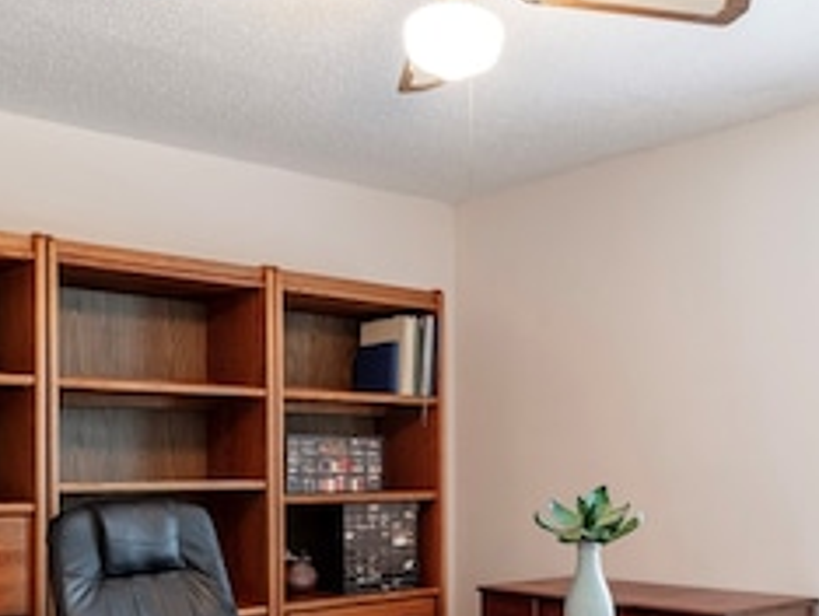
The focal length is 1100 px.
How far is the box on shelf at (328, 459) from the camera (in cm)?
422.7
